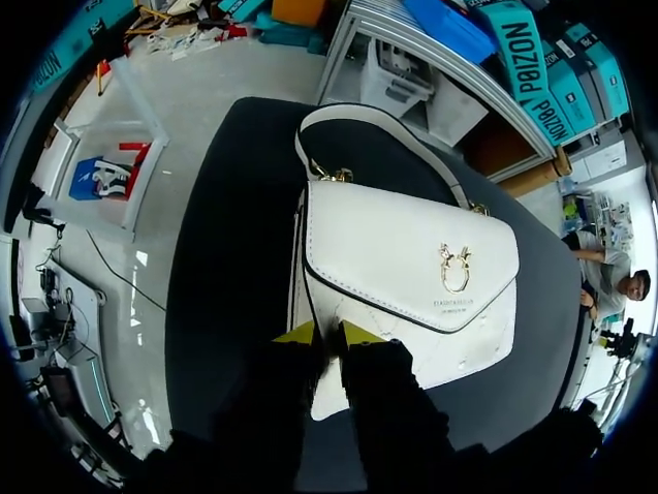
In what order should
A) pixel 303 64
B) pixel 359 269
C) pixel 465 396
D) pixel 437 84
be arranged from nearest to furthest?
1. pixel 359 269
2. pixel 465 396
3. pixel 437 84
4. pixel 303 64

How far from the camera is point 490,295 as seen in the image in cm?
14.5

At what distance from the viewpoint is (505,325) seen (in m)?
0.157

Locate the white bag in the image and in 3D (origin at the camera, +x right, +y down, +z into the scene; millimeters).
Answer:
[413,258], at (52, 7, 128)

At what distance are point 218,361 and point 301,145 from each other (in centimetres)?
17.9

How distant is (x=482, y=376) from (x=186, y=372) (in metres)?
0.323

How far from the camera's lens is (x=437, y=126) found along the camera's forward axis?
39.22 inches

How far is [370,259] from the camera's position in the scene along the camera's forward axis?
11.8 cm

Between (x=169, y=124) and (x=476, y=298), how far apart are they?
1.264m

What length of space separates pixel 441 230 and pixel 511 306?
0.137m

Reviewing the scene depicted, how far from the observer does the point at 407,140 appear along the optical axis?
0.645 feet

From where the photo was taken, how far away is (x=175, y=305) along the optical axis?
5.10 inches

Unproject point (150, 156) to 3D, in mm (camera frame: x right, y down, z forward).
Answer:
(-789, -397, 661)

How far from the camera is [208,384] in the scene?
0.409 ft

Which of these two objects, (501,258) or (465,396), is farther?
(465,396)

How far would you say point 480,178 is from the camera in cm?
22.8

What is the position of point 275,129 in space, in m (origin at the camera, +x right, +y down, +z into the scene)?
(-0.047, -0.102, 0.168)

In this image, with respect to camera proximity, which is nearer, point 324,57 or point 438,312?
point 438,312
